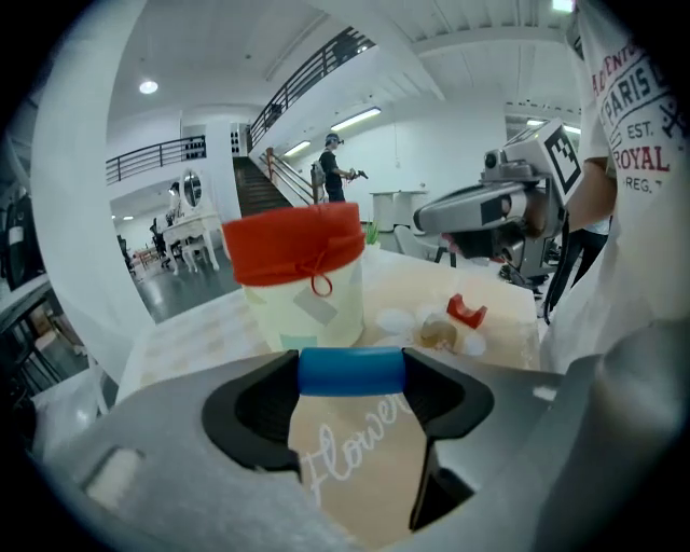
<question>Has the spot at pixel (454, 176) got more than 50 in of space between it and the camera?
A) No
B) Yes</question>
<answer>B) Yes</answer>
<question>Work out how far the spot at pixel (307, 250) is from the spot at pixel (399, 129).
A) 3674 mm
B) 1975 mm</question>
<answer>A) 3674 mm</answer>
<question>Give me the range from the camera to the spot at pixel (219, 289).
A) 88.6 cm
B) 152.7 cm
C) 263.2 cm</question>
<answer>B) 152.7 cm</answer>
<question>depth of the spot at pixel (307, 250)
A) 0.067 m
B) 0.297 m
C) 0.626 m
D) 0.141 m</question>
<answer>D) 0.141 m</answer>
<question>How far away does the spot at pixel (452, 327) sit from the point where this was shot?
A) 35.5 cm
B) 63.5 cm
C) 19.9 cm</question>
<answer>C) 19.9 cm</answer>
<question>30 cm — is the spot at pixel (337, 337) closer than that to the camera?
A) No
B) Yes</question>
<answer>B) Yes</answer>
